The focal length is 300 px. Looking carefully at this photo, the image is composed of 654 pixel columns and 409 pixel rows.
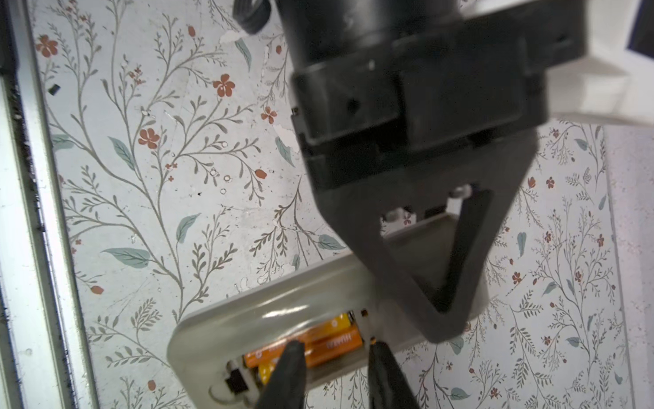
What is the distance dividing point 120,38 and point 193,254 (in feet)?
0.592

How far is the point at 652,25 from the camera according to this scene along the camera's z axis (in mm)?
95

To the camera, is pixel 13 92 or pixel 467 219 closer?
pixel 467 219

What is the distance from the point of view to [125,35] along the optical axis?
0.248 m

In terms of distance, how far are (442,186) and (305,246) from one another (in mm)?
231

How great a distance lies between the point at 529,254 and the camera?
1.353 feet

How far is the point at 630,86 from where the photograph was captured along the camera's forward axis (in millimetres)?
99

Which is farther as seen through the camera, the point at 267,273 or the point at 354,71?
the point at 267,273

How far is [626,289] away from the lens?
502 millimetres

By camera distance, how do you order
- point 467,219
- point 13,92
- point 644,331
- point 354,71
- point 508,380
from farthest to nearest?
point 644,331 > point 508,380 > point 13,92 > point 467,219 > point 354,71

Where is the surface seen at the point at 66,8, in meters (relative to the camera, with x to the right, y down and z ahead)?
(-0.206, -0.145, 0.235)

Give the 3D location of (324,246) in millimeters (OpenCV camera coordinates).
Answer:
(-2, 40, 310)

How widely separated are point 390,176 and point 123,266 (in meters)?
0.260

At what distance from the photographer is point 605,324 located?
0.473 meters

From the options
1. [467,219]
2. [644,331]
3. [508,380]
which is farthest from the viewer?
[644,331]

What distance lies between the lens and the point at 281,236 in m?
0.295

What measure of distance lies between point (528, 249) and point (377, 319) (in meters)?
0.394

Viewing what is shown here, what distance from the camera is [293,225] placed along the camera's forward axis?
299 mm

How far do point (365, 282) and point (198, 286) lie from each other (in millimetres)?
207

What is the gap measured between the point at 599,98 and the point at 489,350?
0.376 m

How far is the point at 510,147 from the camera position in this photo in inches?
3.11

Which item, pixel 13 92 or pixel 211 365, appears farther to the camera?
pixel 13 92

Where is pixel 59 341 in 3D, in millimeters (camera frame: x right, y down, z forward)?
(-205, 98, 241)
